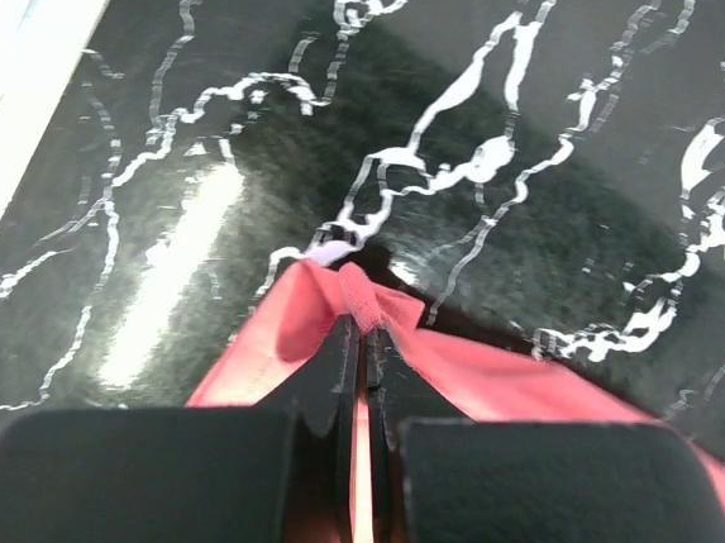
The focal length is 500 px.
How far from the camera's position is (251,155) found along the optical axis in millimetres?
180

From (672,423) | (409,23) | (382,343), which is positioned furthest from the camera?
(672,423)

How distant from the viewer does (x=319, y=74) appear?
175 mm

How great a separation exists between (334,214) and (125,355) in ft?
0.327

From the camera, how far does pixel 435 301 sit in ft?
0.663

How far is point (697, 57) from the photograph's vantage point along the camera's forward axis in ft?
0.610

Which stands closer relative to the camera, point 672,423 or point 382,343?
point 382,343

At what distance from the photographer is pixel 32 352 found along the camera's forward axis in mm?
192

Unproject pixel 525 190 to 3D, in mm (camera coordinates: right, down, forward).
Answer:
(65, -32, 193)

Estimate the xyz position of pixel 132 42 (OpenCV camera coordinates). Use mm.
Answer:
(-78, -78, 167)

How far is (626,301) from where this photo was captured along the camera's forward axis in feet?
0.691

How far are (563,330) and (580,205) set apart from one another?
5.4cm

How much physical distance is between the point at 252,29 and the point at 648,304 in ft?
0.639

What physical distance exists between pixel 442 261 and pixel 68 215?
14.1 centimetres

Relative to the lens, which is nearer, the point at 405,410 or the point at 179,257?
the point at 405,410

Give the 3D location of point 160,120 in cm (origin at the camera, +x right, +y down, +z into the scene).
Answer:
(-7.1, -5.3, 17.4)

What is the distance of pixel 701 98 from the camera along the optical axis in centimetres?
19.0

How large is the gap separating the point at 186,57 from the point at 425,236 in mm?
107

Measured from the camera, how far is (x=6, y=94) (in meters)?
0.168

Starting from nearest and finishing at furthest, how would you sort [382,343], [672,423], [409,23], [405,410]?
[405,410] → [382,343] → [409,23] → [672,423]

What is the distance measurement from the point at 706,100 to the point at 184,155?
0.665ft

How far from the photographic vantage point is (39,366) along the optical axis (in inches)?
7.65
